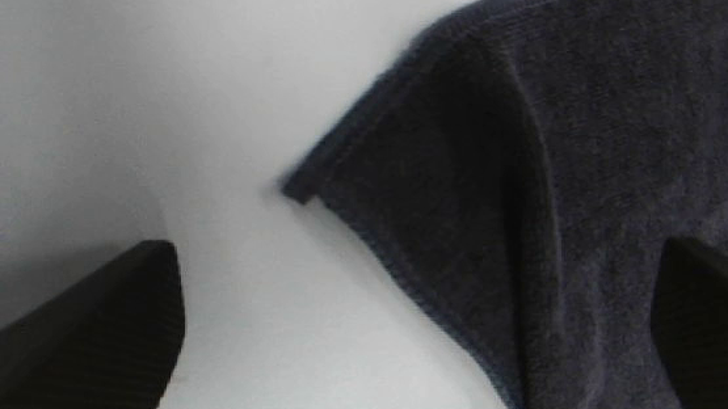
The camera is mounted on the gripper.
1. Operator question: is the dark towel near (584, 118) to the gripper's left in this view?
no
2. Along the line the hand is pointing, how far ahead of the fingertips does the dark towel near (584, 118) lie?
About 66 millimetres along the axis.
